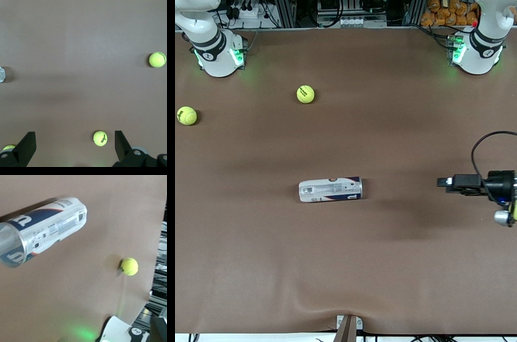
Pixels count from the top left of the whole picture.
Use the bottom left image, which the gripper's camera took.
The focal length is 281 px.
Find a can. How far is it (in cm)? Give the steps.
Position in the image: (39, 232)
Endpoints: (31, 211), (46, 249)
Size in pixels = √((46 − 31)² + (249 − 211)²) = 41 px
Actual size ≈ 7.0 cm
Distance from the camera = focal length × actual size ÷ size in pixels = 281 × 7.0 ÷ 41 = 48.0 cm
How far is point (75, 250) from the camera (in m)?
0.731
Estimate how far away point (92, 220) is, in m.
0.782
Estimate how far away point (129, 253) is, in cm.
115.1
